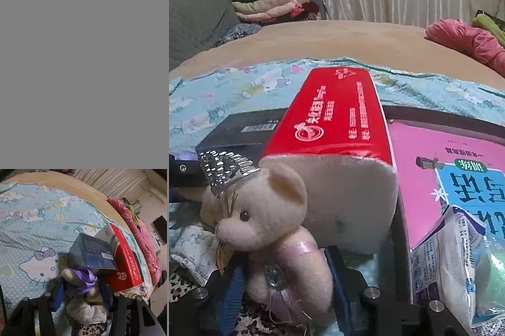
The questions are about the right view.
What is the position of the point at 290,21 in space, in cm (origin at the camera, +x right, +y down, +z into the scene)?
(-29.9, -120.7, 147.5)

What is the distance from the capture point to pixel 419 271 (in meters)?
0.119

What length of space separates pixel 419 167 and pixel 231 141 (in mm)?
181

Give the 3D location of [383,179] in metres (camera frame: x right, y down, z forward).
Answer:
(0.023, 0.005, 0.108)

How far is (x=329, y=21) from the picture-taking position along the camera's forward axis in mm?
1314

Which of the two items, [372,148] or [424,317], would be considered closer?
[424,317]

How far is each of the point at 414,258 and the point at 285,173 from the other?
0.097 metres

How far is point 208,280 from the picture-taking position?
0.070 m

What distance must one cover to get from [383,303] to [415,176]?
15.8cm

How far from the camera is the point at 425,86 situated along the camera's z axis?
410 millimetres

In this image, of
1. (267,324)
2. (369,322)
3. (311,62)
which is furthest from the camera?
(311,62)

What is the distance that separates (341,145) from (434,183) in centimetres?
13.5

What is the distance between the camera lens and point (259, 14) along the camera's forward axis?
1.378 metres

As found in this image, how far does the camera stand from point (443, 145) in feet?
0.815

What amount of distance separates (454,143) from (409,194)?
0.120 metres

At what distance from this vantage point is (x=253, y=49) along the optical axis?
0.687m

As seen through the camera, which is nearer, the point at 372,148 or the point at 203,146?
the point at 372,148

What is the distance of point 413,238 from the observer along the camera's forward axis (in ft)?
0.527

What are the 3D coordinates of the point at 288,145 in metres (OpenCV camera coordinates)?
(-0.025, -0.012, 0.112)

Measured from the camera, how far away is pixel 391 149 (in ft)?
0.389

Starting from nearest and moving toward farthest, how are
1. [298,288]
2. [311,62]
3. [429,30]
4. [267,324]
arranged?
[298,288]
[267,324]
[311,62]
[429,30]

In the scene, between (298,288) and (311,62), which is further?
(311,62)

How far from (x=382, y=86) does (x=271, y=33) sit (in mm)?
918
